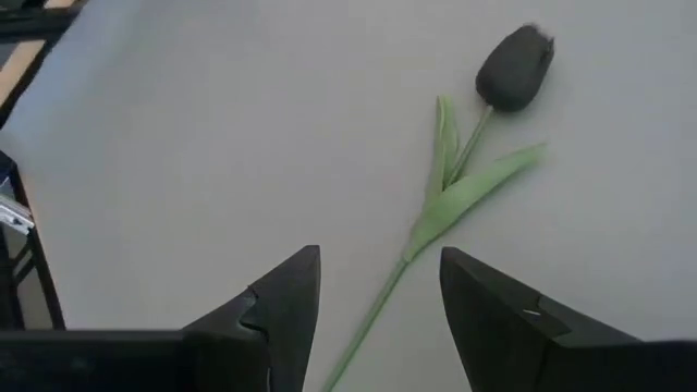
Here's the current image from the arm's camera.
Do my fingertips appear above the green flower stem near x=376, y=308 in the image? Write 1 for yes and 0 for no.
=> 1.
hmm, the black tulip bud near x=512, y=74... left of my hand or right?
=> Right.
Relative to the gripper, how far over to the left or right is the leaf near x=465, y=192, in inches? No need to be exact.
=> 2 in to the right.
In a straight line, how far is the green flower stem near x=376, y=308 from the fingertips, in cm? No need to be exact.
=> 13 cm.
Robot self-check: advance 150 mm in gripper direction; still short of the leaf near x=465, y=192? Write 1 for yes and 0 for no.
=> 0
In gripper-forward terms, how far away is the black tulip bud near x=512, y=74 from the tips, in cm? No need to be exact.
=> 11 cm.
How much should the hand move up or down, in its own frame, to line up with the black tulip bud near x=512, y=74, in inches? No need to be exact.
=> 2 in up.
